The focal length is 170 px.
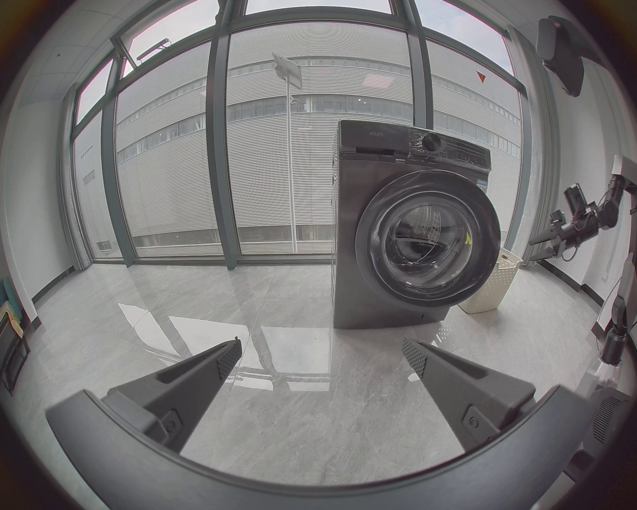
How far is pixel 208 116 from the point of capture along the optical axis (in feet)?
2.730

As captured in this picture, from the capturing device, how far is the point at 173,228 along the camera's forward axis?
4.308ft

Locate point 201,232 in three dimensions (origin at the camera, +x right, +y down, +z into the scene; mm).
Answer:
(-1034, -190, 1342)

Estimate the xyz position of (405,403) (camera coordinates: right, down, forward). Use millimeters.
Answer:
(303, 517, 437)

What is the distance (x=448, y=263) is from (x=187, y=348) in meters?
1.221

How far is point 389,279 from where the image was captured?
2.081ft

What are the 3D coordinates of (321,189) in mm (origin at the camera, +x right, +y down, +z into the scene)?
(26, -474, 1217)

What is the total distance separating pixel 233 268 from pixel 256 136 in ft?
3.408

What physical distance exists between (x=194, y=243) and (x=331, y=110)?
1.582m

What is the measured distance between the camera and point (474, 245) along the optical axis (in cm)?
55.2

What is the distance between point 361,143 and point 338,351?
2.515ft

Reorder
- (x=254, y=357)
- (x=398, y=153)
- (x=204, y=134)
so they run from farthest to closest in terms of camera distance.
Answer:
(x=204, y=134) > (x=254, y=357) > (x=398, y=153)

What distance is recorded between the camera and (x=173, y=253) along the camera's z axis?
1429 millimetres

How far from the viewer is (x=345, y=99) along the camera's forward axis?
3.061ft

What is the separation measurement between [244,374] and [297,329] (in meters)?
0.314

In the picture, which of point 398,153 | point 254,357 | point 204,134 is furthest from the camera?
point 204,134

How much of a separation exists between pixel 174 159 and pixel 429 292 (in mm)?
1961

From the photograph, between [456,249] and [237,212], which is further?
[237,212]

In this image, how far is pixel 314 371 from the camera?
0.584 meters

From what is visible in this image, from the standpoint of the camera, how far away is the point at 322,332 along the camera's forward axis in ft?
2.516

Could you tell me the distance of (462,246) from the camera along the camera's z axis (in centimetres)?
56.7

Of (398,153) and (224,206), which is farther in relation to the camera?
(224,206)

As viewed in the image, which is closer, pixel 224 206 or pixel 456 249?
pixel 456 249
